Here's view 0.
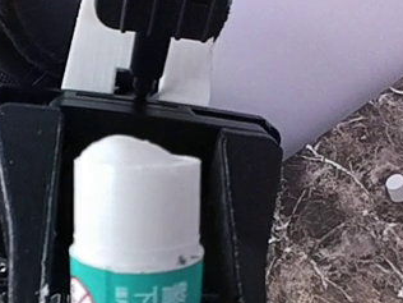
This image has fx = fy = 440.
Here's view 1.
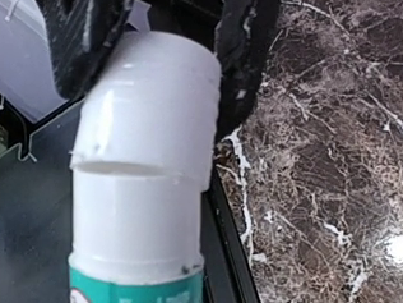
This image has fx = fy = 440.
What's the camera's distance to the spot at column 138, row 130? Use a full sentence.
The spot at column 138, row 130 is at a depth of 63 millimetres.
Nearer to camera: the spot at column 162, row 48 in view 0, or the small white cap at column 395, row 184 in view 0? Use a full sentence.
Between the spot at column 162, row 48 in view 0 and the small white cap at column 395, row 184 in view 0, the one more in the foreground is the spot at column 162, row 48 in view 0.
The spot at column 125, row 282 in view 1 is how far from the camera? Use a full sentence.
Seen from the camera, the spot at column 125, row 282 in view 1 lies at a depth of 62 millimetres.
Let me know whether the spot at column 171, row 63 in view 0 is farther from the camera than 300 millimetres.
no
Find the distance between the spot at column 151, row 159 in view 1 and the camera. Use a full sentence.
The depth of the spot at column 151, row 159 in view 1 is 63 millimetres.
